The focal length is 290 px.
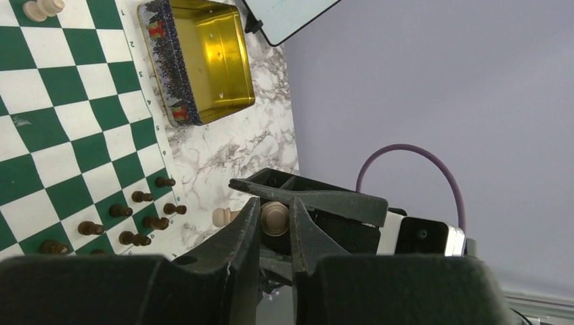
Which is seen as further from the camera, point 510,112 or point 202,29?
point 510,112

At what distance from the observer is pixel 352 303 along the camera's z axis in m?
0.031

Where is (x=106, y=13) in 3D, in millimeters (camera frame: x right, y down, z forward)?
(-217, -180, 344)

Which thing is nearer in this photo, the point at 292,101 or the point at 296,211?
the point at 296,211

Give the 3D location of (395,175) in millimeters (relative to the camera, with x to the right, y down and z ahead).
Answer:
(299, 27, 828)

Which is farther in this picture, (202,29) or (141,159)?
(202,29)

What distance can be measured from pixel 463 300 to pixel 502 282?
101.1cm

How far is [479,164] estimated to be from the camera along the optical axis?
0.734m

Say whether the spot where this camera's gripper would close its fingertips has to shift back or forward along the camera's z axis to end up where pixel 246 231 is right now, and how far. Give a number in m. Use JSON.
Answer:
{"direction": "back", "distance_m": 0.052}

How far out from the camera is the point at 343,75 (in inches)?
31.35

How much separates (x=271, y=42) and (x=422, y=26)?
360 mm

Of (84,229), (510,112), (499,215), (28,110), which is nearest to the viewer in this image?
(28,110)

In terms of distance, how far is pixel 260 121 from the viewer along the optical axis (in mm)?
686

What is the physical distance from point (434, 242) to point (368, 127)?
0.630m

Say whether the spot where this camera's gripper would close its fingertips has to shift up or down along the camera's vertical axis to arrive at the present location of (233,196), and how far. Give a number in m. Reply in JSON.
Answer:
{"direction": "down", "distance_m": 0.041}

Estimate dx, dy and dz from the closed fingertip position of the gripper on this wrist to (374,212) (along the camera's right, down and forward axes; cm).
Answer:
(7.1, 1.6, 7.0)

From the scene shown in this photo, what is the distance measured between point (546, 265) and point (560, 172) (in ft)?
0.827

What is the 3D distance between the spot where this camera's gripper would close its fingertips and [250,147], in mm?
504

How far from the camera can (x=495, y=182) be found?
28.86 inches

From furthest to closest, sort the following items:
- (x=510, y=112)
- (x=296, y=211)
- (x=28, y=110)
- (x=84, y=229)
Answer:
(x=510, y=112)
(x=84, y=229)
(x=28, y=110)
(x=296, y=211)

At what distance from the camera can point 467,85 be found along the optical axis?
69.2cm

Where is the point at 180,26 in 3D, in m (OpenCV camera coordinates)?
(-0.168, -0.214, 0.446)

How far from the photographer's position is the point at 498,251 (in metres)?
0.782

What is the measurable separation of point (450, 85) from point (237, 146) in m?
0.532

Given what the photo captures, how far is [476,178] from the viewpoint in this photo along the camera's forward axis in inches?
29.41

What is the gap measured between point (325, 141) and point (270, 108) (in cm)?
22.5

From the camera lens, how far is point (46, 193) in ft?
0.941
